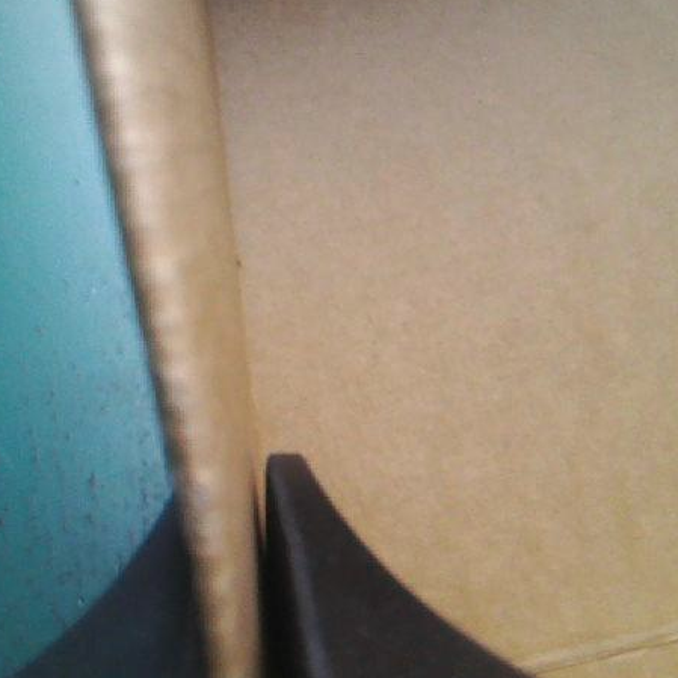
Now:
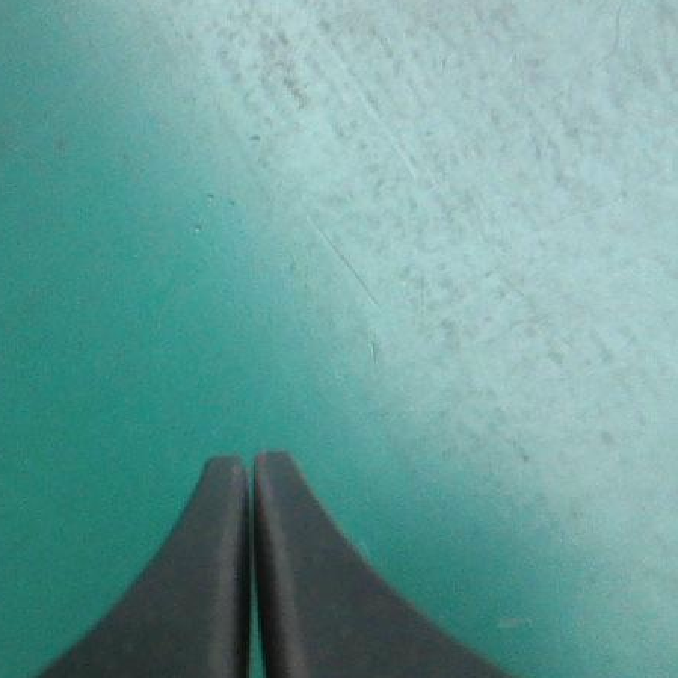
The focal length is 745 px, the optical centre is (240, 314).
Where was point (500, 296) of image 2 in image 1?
out of view
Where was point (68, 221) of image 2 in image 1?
out of view
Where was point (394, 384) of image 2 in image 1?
out of view
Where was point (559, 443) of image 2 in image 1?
out of view
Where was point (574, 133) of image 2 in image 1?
out of view
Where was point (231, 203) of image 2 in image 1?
out of view
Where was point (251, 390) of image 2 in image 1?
out of view
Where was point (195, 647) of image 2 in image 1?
on the gripper
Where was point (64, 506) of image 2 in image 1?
out of view
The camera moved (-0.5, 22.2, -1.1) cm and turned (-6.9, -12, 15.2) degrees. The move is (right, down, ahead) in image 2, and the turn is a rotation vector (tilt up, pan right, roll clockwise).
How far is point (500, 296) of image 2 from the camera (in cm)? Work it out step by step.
Same point in image 1: out of view, so can't triangulate
Depth by eye ≈ 26.6 cm
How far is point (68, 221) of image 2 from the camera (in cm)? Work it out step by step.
Same point in image 1: out of view, so can't triangulate
Depth by eye ≈ 33.0 cm
